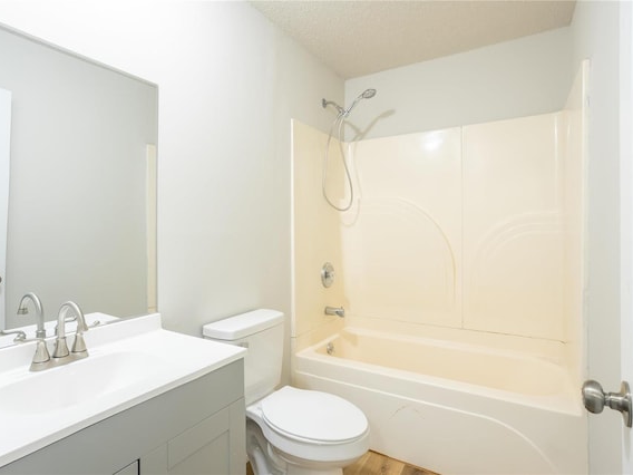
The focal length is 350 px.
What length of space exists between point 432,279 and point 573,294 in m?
0.85

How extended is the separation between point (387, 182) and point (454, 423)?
165cm

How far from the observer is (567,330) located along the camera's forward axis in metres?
1.98

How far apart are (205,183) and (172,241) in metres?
0.33

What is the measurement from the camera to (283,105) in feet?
7.14

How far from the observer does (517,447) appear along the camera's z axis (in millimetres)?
1630

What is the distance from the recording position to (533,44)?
2273 mm

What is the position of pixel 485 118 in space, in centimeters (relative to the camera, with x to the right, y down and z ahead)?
(117, -82, 242)

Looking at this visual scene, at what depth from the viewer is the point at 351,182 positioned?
283 centimetres

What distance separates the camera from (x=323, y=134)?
8.46 feet

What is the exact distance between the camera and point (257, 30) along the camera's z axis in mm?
1966

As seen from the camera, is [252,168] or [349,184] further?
[349,184]

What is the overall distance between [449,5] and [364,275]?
1.82 meters

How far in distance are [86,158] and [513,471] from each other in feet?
7.40

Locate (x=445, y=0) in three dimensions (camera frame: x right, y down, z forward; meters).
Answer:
(0.70, -1.29, 1.89)

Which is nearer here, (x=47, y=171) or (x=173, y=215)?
(x=47, y=171)

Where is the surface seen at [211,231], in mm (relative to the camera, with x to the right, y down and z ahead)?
(-511, -30, 1666)

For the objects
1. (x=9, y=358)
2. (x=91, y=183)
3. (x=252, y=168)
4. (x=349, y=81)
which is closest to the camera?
(x=9, y=358)

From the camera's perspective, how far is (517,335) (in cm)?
225

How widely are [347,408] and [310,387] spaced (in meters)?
0.57

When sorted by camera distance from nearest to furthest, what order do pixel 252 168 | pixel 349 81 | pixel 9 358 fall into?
pixel 9 358, pixel 252 168, pixel 349 81

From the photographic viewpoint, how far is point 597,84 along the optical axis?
1.36 metres

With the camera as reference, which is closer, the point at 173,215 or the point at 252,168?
the point at 173,215
